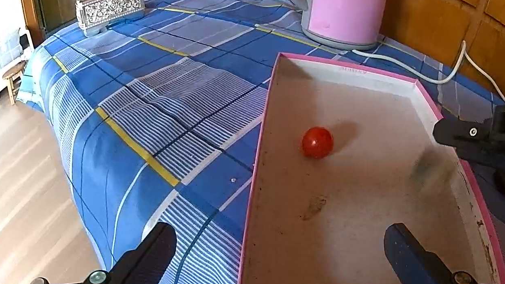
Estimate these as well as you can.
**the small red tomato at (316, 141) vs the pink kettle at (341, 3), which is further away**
The pink kettle

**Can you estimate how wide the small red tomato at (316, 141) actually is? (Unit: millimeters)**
Around 26 mm

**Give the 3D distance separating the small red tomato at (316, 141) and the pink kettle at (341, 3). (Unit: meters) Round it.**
Around 0.28 m

